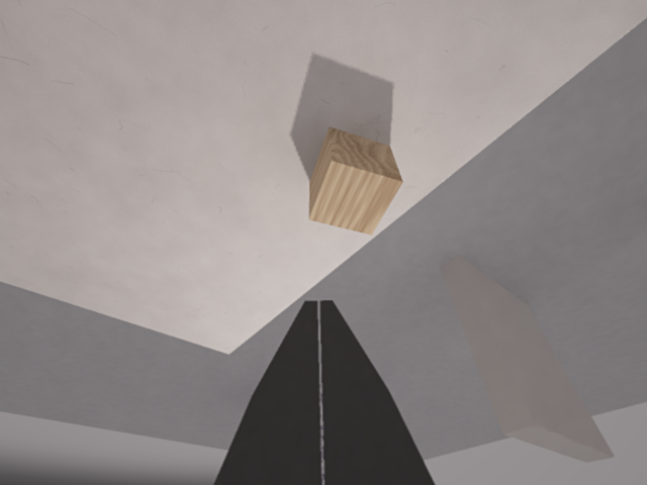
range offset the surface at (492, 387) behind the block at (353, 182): 39.7 in
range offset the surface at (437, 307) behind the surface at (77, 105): 68.0 in
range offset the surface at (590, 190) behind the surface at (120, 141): 44.6 in
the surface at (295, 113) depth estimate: 8.1 in
